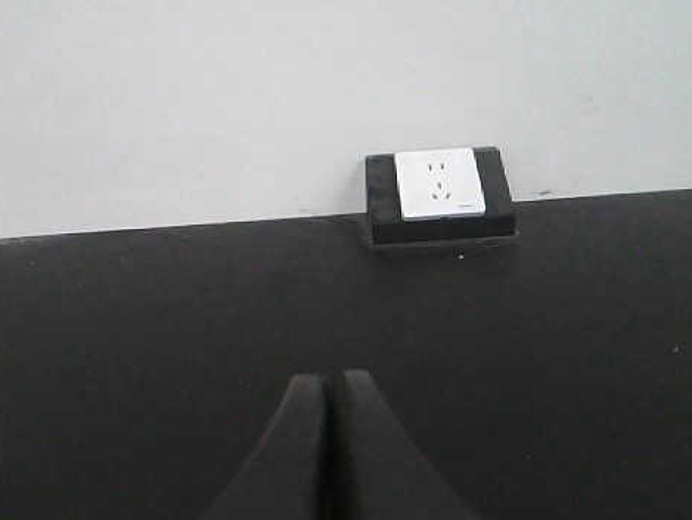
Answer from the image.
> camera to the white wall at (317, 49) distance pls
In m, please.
0.744 m
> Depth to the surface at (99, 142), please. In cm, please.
77.5 cm
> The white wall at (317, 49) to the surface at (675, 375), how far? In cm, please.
45.6 cm
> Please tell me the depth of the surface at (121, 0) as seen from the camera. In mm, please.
711 mm
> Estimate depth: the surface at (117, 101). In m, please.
0.756 m
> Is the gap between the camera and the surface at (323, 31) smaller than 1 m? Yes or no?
yes
